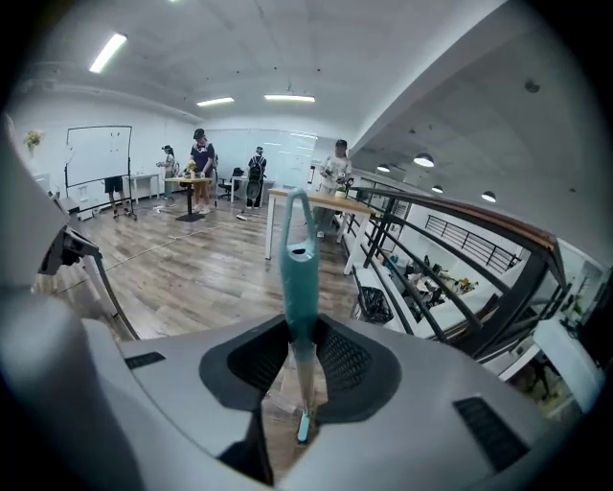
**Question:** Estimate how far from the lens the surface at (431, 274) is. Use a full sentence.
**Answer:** The surface at (431, 274) lies at roughly 0.65 m from the camera.

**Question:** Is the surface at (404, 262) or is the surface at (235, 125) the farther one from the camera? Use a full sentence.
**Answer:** Out of the surface at (404, 262) and the surface at (235, 125), the one further from the camera is the surface at (404, 262).

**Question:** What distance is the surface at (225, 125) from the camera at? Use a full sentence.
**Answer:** The range from the camera to the surface at (225, 125) is 3.76 m.

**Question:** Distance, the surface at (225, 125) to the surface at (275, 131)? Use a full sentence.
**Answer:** The estimated distance from the surface at (275, 131) to the surface at (225, 125) is 1.89 m.

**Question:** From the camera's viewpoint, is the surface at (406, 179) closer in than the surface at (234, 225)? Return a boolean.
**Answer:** False

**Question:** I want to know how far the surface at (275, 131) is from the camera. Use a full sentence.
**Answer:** Looking through the camera, the surface at (275, 131) is about 3.82 m away.

